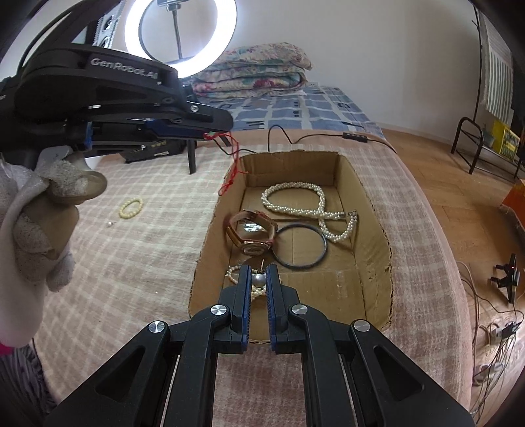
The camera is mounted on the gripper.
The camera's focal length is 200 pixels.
A grasp on the watch requires a jaw opening of about 0.060 m.
The real-world distance between the cardboard box at (350, 285) and the watch at (250, 246) is approximately 0.119 m.
